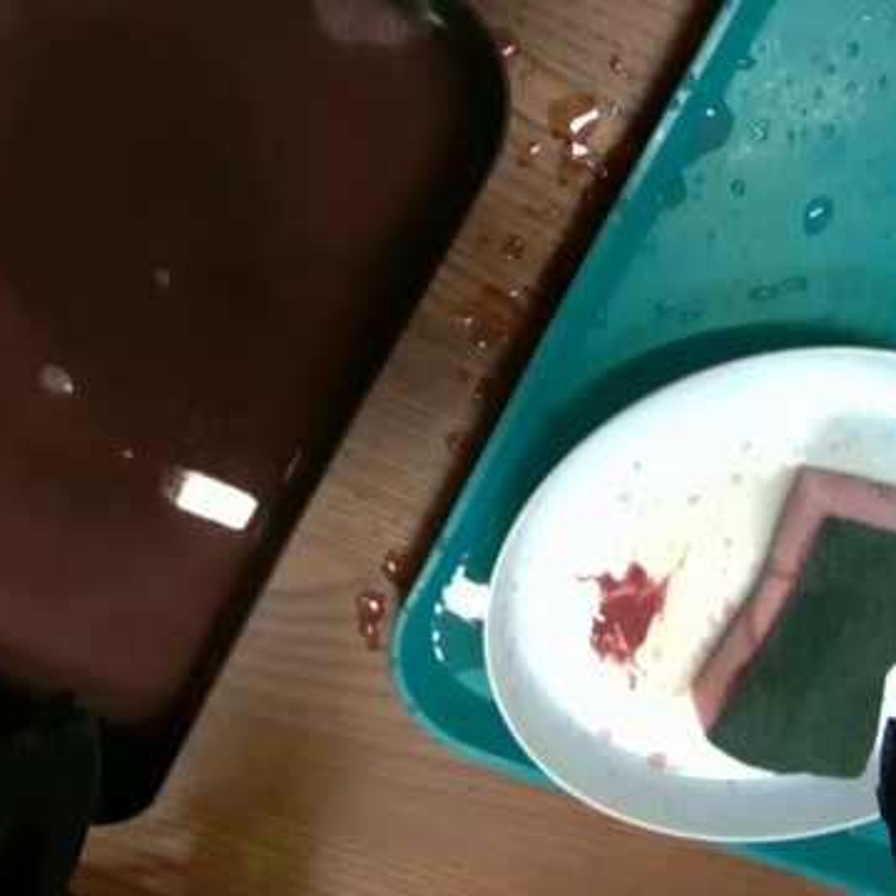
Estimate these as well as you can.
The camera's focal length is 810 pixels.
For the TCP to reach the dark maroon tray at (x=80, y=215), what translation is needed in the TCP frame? left: 11.1 cm, up: 3.3 cm and forward: 15.3 cm
